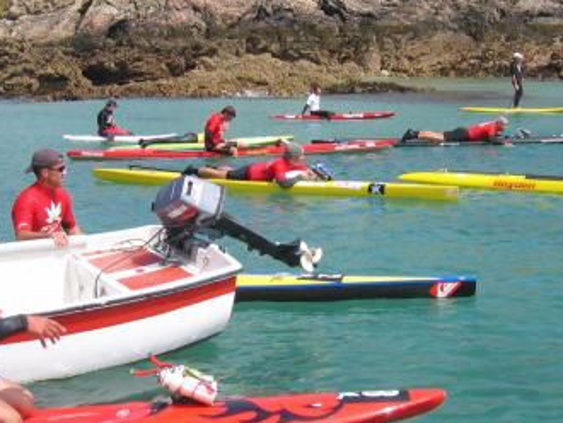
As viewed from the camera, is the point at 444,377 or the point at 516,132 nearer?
the point at 444,377

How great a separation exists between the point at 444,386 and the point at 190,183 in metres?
3.21

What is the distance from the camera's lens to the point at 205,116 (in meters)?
38.5

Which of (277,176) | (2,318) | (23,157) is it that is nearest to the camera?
(2,318)

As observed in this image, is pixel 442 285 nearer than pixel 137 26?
Yes

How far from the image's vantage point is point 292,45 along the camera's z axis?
5800 centimetres

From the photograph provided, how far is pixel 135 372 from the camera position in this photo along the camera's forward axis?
7279mm

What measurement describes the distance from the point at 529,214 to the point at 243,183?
17.7 feet

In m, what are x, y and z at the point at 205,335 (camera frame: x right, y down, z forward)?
(-0.71, 1.16, 9.24)

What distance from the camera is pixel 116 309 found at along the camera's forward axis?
8396 mm

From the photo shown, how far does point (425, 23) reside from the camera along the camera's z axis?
62.7 metres

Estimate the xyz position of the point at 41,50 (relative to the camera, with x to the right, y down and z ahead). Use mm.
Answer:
(-13825, -9295, 57804)

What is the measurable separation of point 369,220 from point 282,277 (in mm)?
4721

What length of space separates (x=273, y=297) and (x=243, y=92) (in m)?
38.1

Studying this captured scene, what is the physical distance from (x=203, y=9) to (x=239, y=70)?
16522 millimetres

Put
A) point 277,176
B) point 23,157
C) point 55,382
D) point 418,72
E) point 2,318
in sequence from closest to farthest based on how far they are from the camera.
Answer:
1. point 2,318
2. point 55,382
3. point 277,176
4. point 23,157
5. point 418,72

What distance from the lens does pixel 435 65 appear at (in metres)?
57.2

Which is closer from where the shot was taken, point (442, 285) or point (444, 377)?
point (444, 377)

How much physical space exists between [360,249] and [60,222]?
4.88m

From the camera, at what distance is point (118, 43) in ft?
197

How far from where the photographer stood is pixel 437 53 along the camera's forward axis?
2314 inches

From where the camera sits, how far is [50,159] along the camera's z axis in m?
9.92

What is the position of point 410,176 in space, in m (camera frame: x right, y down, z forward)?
(2.48, -0.67, 18.97)
